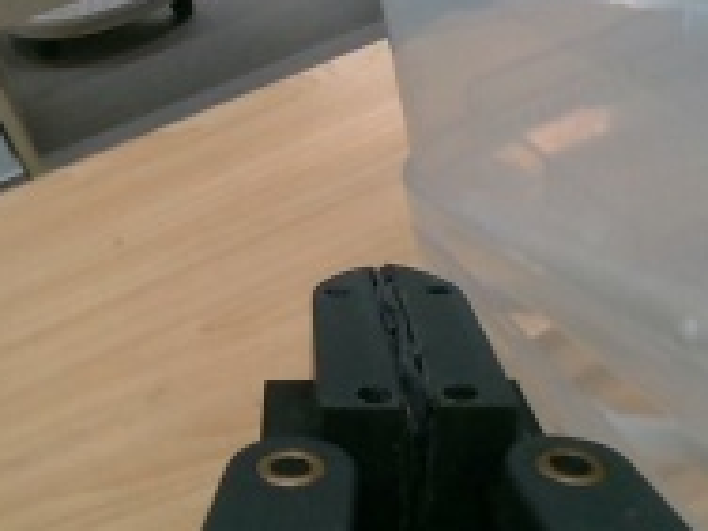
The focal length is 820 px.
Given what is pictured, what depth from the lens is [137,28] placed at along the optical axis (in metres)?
1.950

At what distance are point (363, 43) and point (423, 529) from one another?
172.9cm

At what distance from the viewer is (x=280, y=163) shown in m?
0.472

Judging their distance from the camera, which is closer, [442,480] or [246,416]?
[442,480]

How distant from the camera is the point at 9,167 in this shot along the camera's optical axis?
4.764 feet

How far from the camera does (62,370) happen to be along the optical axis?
0.378 metres

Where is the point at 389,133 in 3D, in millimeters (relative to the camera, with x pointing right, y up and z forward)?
(19, 76, 477)

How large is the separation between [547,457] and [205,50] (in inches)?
72.69

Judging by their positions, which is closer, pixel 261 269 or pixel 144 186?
pixel 261 269

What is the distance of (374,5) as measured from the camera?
1848mm

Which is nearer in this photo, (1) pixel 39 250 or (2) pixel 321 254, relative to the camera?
(2) pixel 321 254

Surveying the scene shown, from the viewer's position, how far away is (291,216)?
17.13 inches

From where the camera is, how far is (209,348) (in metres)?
0.376

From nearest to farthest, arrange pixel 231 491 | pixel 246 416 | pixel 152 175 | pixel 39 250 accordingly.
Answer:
pixel 231 491 → pixel 246 416 → pixel 39 250 → pixel 152 175

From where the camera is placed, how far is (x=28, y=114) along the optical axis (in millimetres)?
1739

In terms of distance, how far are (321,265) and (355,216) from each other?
1.50 inches

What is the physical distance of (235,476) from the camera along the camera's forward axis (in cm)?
7.1

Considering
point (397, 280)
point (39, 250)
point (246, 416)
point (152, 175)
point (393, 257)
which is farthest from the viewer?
point (152, 175)

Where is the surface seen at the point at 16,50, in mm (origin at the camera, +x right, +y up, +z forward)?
(-835, 531, 1976)

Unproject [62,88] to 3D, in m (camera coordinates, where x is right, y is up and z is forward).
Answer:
(-0.656, 0.396, 1.798)

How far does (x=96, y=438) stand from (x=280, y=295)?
10.9 cm

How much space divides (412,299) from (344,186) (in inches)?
13.51

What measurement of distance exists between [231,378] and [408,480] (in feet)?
0.939
